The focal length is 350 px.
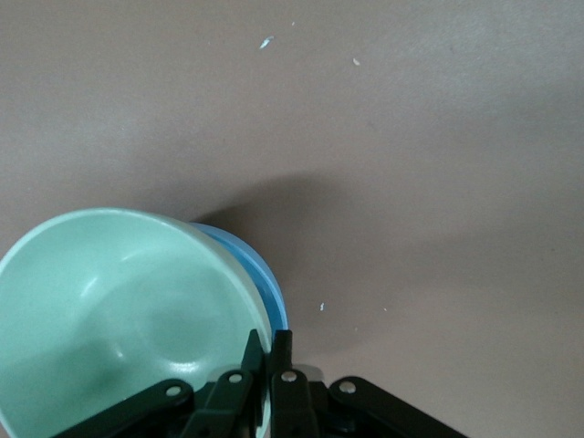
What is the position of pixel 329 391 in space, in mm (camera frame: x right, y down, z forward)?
(11, 54, 110)

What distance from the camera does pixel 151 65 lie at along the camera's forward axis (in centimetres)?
23.0

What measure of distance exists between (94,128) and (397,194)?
0.701ft

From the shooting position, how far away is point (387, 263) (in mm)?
246

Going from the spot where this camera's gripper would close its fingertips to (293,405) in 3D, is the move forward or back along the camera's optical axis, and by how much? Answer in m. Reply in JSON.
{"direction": "back", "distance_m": 0.067}

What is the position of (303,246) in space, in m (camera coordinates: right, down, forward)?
(0.006, 0.019, 0.249)

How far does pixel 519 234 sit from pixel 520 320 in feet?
0.207

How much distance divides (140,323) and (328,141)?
6.12 inches

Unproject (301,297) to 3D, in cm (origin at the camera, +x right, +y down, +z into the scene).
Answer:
(0.5, 5.7, 25.9)

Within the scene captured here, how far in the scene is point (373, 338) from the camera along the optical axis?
0.858ft

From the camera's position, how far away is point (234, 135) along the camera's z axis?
0.773 feet

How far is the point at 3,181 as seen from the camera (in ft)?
0.863

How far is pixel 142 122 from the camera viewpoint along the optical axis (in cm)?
24.0

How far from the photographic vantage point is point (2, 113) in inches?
9.86

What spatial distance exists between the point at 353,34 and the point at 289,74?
0.148 feet

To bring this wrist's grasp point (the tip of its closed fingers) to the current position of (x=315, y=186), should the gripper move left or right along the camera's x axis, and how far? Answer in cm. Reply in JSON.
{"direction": "right", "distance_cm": 2.5}

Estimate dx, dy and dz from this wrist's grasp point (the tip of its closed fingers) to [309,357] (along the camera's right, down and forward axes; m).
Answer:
(0.023, 0.045, 0.107)

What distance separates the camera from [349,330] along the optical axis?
0.262 m

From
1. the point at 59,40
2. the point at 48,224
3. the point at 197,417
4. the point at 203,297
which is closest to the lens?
the point at 197,417

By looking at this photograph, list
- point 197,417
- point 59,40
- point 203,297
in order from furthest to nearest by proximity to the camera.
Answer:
point 59,40 → point 203,297 → point 197,417

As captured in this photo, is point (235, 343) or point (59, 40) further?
point (59, 40)

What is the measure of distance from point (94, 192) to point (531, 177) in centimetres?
29.9

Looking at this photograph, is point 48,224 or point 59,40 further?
point 59,40

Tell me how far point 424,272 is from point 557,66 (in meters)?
0.147

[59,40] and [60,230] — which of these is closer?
[60,230]

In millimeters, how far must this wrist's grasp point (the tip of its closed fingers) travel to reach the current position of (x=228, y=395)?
58

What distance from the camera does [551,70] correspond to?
0.675ft
